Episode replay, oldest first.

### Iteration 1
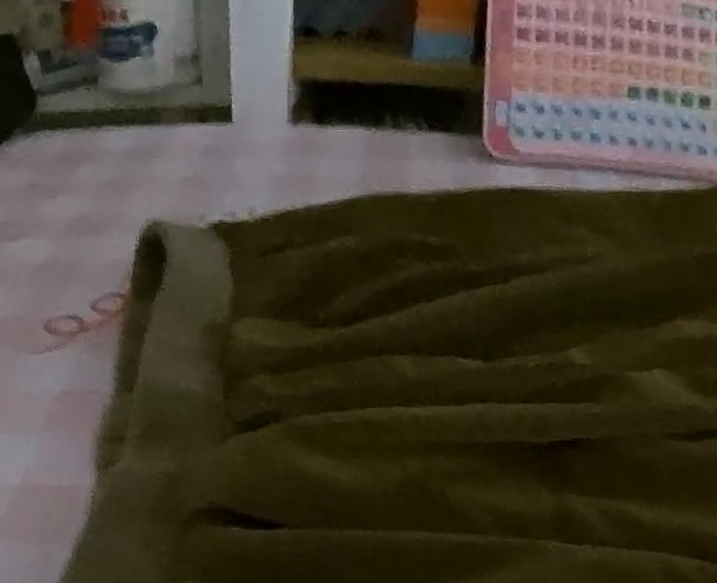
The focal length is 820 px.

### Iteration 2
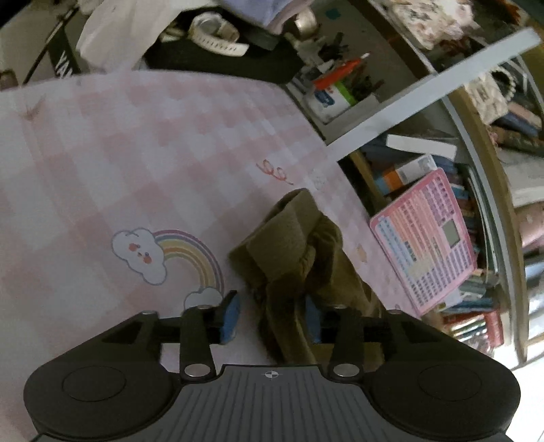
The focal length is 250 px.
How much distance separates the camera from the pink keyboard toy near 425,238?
19.2 inches
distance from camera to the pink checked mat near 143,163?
6.6 inches
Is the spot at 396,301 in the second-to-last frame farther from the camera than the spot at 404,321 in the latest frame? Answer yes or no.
yes
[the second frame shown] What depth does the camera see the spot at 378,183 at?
20.2 inches
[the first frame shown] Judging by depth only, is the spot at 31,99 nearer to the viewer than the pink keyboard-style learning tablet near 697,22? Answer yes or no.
no
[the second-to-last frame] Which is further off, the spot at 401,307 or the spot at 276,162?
the spot at 276,162
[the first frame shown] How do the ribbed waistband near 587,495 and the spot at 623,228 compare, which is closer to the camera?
the ribbed waistband near 587,495
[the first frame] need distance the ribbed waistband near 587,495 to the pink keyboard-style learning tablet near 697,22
15.4 inches
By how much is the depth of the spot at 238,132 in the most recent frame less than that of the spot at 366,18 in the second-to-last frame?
12.7 inches
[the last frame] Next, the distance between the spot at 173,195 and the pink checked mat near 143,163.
1.4 inches
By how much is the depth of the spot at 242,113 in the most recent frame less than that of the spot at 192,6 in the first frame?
11.4 inches
